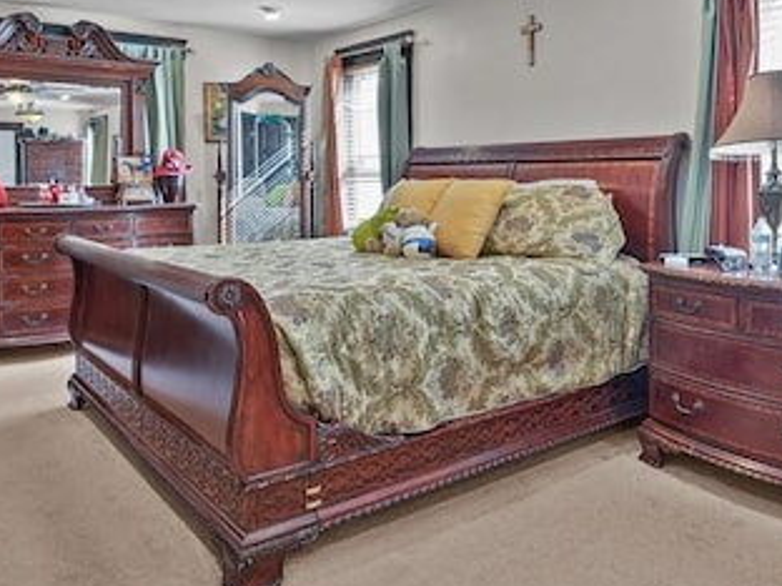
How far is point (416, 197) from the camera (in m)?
3.964
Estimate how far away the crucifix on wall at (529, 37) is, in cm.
442.6
